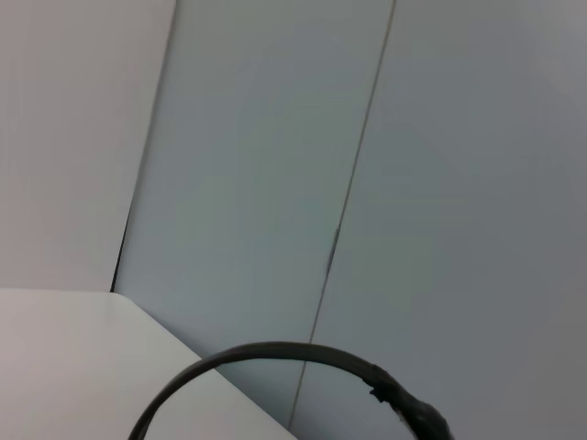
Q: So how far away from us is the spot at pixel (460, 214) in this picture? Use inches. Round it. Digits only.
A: 18
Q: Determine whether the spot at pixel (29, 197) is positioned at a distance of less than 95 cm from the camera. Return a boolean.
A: True
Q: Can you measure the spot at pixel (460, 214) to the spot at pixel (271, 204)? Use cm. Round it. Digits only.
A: 23
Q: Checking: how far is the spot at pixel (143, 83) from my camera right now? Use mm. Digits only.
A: 772
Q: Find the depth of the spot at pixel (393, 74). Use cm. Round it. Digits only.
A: 52
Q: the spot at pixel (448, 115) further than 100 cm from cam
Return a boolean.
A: False
